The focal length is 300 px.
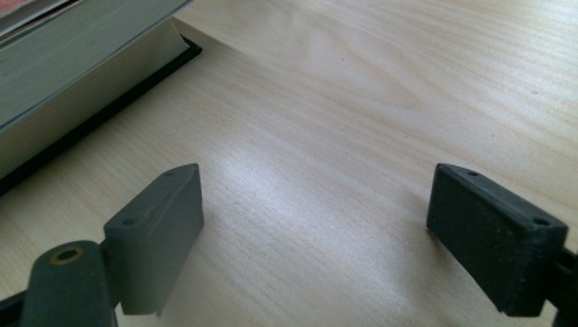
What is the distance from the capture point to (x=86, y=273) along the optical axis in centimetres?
5.2

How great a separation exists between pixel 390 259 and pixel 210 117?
3.49 inches

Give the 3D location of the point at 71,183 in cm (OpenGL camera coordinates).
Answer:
(-8.2, -0.8, -11.2)

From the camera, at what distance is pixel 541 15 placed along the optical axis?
0.512 ft

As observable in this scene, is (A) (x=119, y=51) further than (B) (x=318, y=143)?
No

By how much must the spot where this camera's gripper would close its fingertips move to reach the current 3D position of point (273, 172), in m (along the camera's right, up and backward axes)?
(-0.015, 0.003, -0.001)

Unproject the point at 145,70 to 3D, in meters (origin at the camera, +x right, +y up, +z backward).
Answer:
(-0.064, 0.041, -0.131)

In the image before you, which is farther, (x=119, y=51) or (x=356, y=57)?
(x=356, y=57)

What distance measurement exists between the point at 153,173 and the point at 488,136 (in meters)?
0.134

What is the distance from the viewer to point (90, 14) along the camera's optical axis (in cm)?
8.2

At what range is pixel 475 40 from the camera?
0.147m

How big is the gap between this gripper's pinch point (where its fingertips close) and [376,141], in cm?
3.2

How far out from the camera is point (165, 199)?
69 mm

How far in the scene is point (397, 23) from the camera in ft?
0.505

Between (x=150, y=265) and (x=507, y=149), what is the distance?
0.430 feet

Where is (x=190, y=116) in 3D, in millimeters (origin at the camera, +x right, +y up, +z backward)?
(-42, 20, -126)

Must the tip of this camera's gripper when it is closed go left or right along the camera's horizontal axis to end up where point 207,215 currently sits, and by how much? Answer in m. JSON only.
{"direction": "left", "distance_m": 0.037}

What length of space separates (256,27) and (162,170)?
0.089 metres

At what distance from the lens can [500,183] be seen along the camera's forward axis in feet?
0.360

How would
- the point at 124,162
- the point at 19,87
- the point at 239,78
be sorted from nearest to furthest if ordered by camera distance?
1. the point at 19,87
2. the point at 124,162
3. the point at 239,78

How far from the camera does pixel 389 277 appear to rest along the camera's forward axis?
0.094 metres

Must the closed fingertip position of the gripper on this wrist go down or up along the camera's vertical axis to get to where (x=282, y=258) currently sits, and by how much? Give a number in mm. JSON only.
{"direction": "down", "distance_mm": 25}

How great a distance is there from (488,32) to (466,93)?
4.7 cm

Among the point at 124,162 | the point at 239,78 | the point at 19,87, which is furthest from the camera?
the point at 239,78

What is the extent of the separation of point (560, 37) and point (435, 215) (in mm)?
134

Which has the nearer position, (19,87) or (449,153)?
(19,87)

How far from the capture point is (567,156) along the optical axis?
0.376ft
